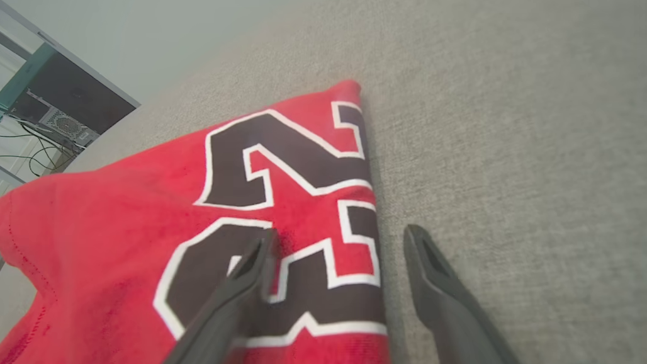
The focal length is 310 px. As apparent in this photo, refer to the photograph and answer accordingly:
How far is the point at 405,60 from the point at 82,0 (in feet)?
2.440

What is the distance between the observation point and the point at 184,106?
297 millimetres

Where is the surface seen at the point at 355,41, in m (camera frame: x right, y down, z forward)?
(0.018, -0.077, 0.177)

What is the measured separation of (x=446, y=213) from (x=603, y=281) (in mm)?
40

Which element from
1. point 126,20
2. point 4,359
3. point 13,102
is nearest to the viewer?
point 4,359

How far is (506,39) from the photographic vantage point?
117mm

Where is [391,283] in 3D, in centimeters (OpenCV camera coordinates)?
(2.0, 3.1, 9.1)

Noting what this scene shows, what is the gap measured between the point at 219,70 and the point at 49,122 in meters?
1.228

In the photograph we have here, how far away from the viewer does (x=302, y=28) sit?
0.234 meters

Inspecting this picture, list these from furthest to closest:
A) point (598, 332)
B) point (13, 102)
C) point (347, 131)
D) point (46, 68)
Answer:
point (46, 68) → point (13, 102) → point (347, 131) → point (598, 332)

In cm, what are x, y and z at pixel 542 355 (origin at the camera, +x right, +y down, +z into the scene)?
(5.0, 3.9, 6.4)

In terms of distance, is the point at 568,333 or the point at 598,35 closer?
the point at 568,333

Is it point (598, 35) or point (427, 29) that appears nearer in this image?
point (598, 35)

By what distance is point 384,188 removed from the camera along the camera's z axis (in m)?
0.111

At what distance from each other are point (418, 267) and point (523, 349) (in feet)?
0.099

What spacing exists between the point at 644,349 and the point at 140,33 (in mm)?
823

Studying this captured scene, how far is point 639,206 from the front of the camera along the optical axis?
0.068 metres

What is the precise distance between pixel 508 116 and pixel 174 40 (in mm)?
732

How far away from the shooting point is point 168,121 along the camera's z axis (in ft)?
0.981

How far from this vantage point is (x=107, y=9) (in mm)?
629

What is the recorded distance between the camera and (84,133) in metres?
1.219

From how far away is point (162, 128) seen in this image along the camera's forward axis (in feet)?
0.984

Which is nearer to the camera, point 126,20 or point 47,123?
point 126,20
